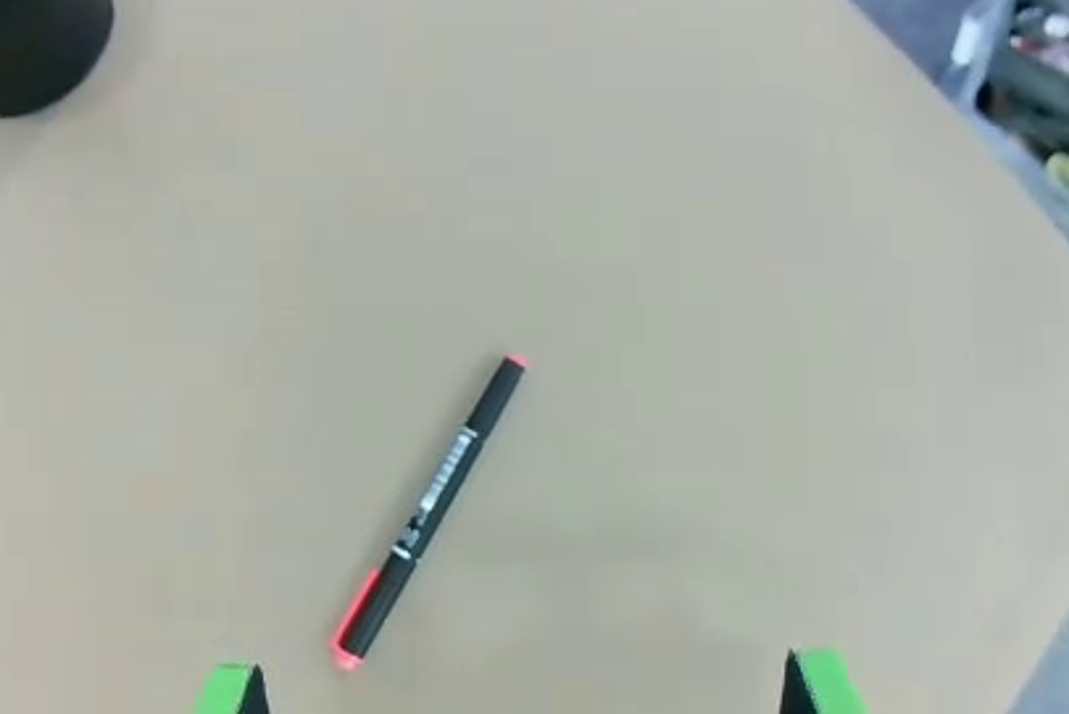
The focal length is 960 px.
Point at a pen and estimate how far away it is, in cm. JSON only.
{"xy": [380, 596], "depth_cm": 35.0}
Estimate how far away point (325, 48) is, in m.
0.367
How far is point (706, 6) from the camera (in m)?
0.400
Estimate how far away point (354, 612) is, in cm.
35.5
